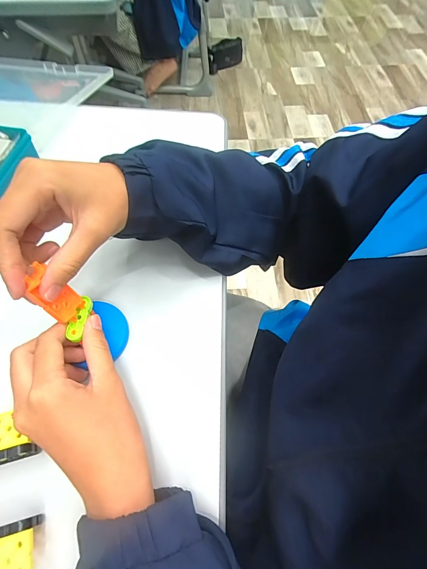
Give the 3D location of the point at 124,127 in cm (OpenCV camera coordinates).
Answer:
(-13.4, -23.4, 46.9)

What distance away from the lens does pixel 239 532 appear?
0.966 feet

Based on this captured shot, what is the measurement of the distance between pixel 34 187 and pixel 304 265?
31.7 centimetres

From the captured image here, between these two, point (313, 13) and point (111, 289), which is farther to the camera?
point (313, 13)

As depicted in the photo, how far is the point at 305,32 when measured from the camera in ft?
6.34

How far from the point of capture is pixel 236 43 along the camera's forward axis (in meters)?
1.63

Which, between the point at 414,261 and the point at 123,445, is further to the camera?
the point at 414,261

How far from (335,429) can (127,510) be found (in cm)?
18.0

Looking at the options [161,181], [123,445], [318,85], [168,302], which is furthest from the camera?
[318,85]

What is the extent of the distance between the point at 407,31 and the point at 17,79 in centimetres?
248.3

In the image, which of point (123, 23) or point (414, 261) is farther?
point (123, 23)

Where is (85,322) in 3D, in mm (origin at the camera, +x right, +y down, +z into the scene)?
(-99, 30, 235)

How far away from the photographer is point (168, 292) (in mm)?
304

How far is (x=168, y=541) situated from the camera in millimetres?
161

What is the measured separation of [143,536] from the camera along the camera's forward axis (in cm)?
16.0

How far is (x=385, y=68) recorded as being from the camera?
1735 mm

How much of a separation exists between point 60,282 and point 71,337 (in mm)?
46

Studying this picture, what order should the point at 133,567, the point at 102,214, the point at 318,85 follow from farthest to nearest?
the point at 318,85 > the point at 102,214 > the point at 133,567

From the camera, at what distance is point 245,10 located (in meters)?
1.98

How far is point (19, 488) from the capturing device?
21.4cm

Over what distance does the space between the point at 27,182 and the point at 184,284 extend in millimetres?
161

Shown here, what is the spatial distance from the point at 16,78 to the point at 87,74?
14.2cm

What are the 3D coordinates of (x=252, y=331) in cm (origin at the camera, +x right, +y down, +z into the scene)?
(5.5, 6.7, 43.6)
